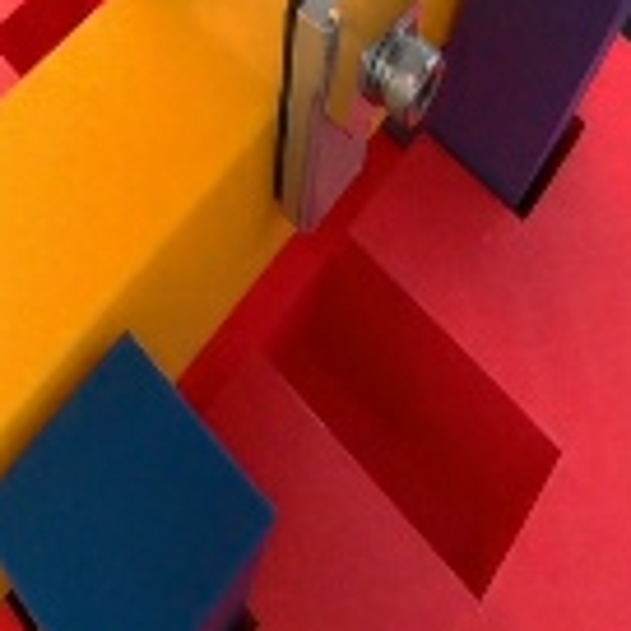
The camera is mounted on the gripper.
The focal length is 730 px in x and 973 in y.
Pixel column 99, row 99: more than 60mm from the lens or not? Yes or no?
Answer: yes
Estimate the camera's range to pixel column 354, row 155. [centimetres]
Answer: 13.7cm
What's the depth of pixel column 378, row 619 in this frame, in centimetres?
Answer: 15.2cm
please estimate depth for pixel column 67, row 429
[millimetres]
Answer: 99mm
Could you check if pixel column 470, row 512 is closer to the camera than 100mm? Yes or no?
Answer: no
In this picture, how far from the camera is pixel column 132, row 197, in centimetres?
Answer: 10.9cm
